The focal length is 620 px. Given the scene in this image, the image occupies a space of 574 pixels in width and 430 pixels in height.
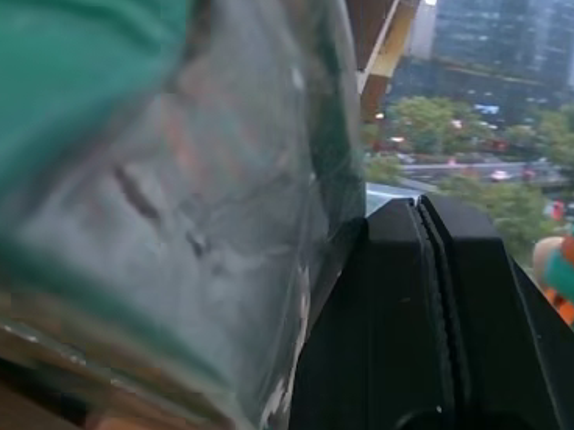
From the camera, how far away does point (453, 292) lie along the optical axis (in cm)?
6.8

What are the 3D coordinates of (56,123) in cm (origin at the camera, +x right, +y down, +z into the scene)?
(-2.2, -0.9, 6.2)

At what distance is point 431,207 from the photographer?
8.8cm

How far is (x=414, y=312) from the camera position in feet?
0.216

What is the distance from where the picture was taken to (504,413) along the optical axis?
5.6cm

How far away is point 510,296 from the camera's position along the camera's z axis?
0.066 metres

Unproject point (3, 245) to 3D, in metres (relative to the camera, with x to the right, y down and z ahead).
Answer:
(-0.027, 0.003, 0.063)

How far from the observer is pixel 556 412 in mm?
57

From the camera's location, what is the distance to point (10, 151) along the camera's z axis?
0.060 m

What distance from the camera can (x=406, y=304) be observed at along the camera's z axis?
0.218ft

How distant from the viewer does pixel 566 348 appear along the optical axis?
0.063 metres

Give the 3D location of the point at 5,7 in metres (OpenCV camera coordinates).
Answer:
(-0.026, -0.020, 0.059)
